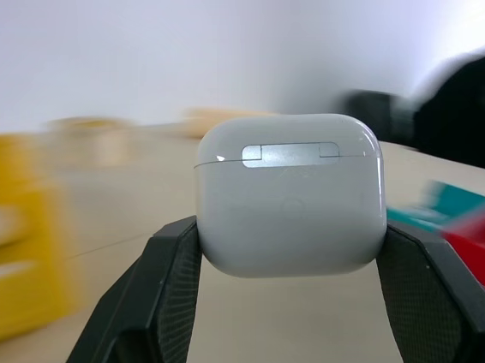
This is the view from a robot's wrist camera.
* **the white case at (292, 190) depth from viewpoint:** 9 centimetres
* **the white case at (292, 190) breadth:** 5 centimetres
